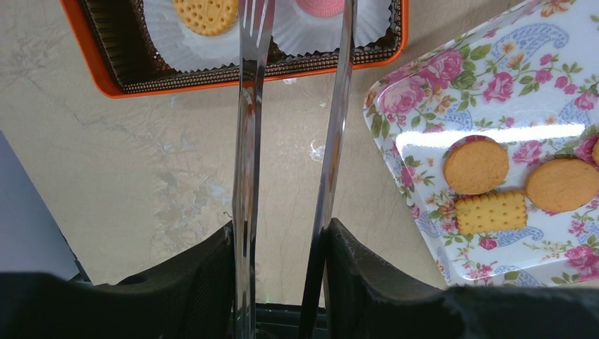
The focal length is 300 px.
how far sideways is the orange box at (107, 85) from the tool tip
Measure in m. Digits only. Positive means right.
-0.124
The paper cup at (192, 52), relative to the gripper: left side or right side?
left
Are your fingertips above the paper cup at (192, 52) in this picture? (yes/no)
No
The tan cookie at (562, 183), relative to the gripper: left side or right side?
right
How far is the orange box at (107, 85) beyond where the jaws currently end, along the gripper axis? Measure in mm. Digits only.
98
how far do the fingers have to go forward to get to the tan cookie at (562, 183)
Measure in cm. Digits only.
5.4
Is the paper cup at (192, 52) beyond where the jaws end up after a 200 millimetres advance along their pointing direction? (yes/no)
No
